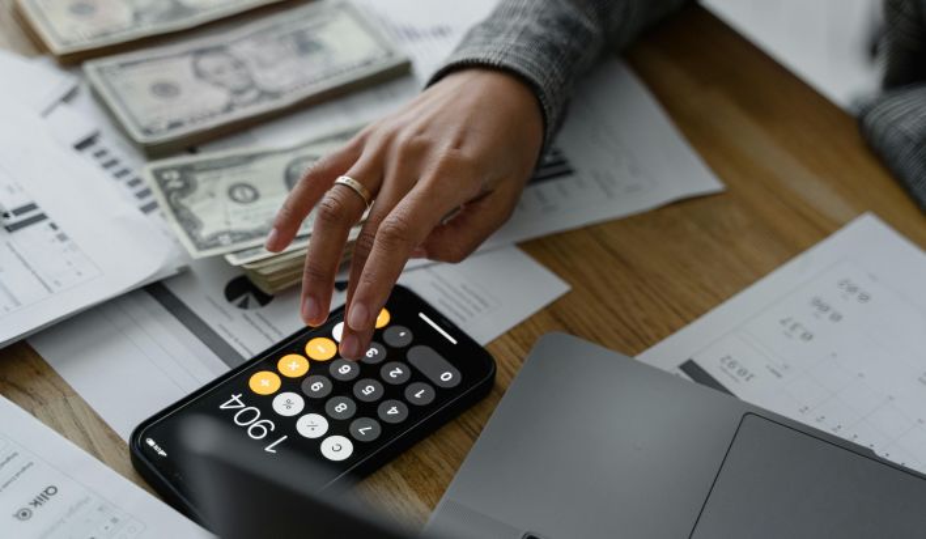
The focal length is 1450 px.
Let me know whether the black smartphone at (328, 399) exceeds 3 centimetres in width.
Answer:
Yes
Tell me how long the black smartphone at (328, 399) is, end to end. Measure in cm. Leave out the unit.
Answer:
15.6
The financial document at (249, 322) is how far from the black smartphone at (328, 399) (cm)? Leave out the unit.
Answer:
7.1
